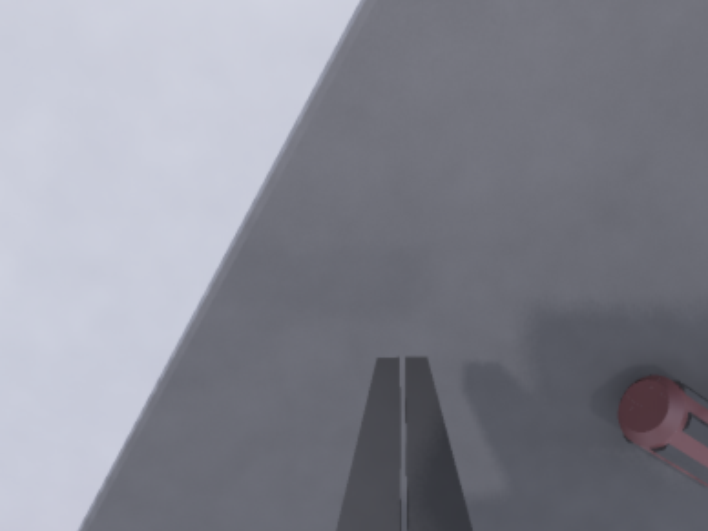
* **lens-to-point (250, 431) distance:** 18.7 centimeters
* **point (8, 334)/point (276, 393) closer to camera:** point (276, 393)
* **d_depth(point (170, 338), point (579, 285)):** 104.0 centimeters
* **the screwdriver at pixel (705, 446) distance to camera:** 15.8 centimeters
* **point (181, 415) observed depth:** 18.3 centimeters
